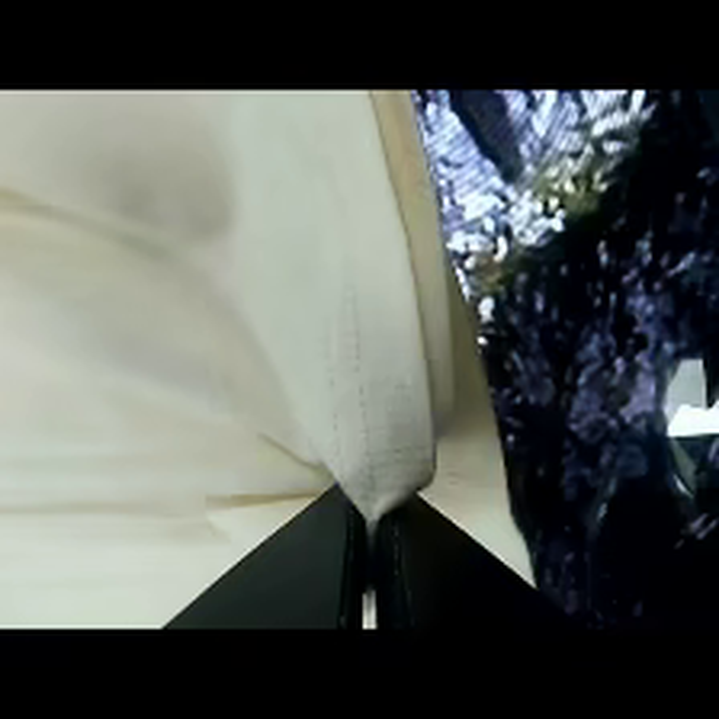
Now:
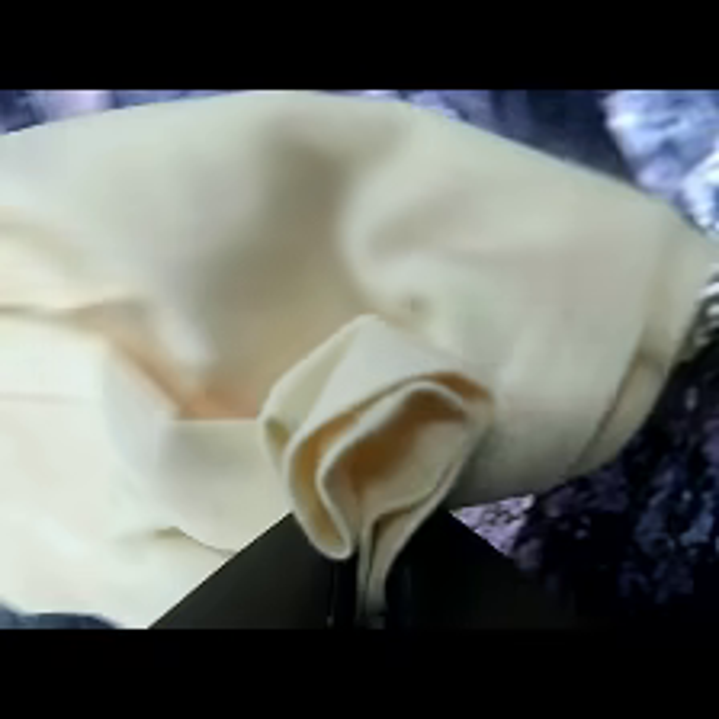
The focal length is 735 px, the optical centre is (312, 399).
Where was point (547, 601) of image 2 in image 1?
on the gripper
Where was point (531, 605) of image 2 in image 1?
on the gripper
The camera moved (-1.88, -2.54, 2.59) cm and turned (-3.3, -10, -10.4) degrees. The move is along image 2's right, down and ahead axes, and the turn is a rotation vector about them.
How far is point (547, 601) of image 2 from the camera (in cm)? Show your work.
In image 1: it moves with the camera, so can't triangulate
Depth ≈ 11.2 cm
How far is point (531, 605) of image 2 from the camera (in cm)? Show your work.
In image 1: it moves with the camera, so can't triangulate
Depth ≈ 11.0 cm
